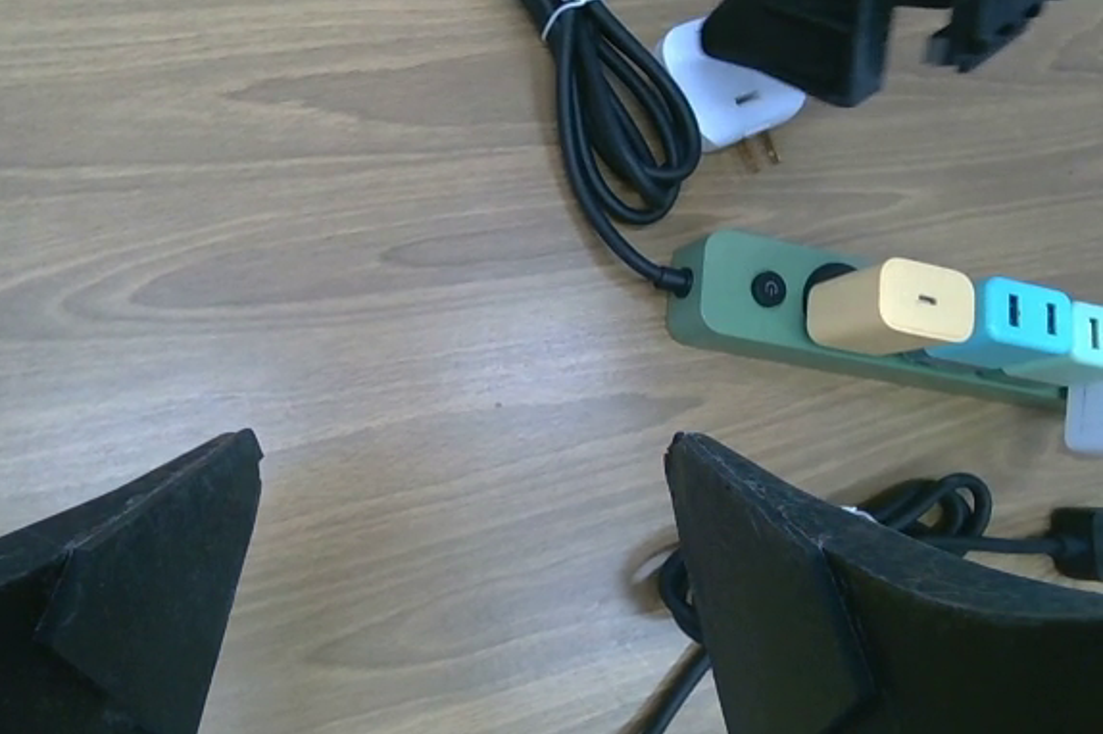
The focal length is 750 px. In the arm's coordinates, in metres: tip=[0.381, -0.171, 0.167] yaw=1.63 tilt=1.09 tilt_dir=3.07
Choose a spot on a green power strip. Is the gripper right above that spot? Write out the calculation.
Green power strip: at (729, 316)
Where the gripper would land: (386, 475)
Gap right in the picture ≈ 0.134 m
Gap up in the picture ≈ 0.063 m
Picture right, in the arm's axes = (cos(yaw), sin(yaw)) = (cos(1.63), sin(1.63)) = (-0.059, 0.998)
Picture up, in the arm's axes = (-sin(yaw), cos(yaw)) = (-0.998, -0.059)
Move = gap right × picture right + gap up × picture up = 0.134 × (-0.059, 0.998) + 0.063 × (-0.998, -0.059) = (-0.071, 0.130) m
New position = tip + move = (0.381, -0.171) + (-0.071, 0.130) = (0.310, -0.041) m
Distance to move = √((-0.071)² + 0.130²) = 0.148 m
Lined up (within 0.02 m)? 0.148 ≥ 0.02, so no
